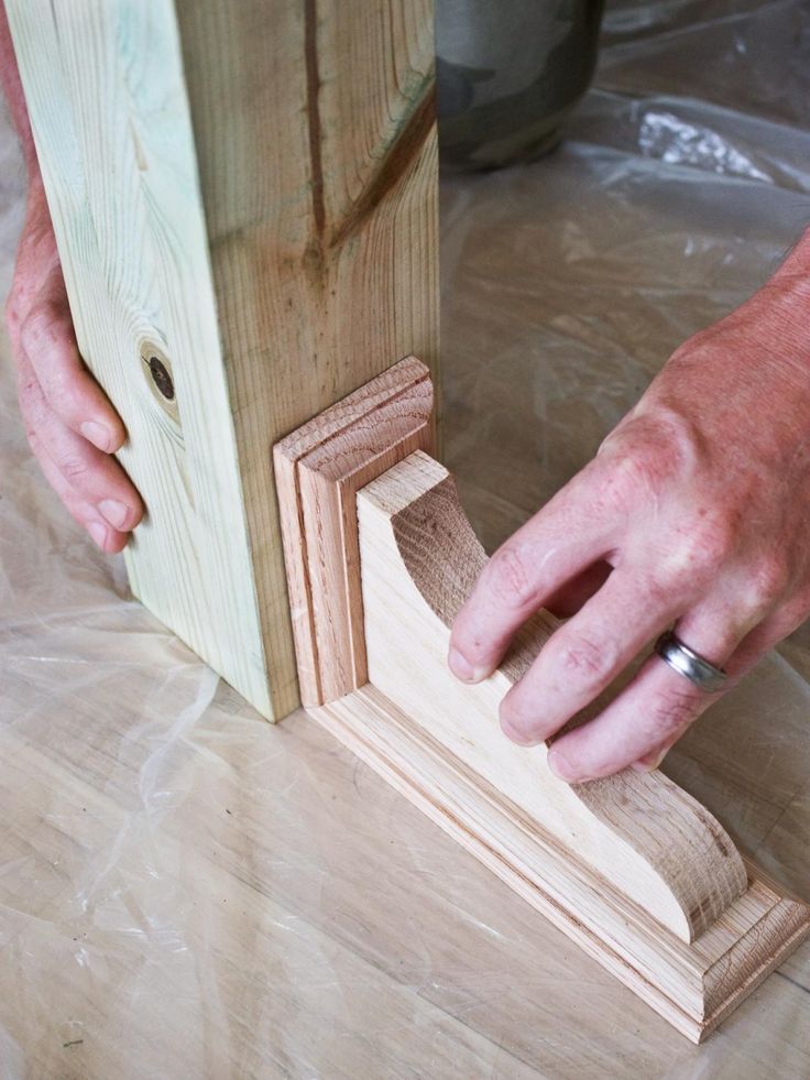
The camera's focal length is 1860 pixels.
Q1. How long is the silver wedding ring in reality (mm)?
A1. roughly 22 millimeters

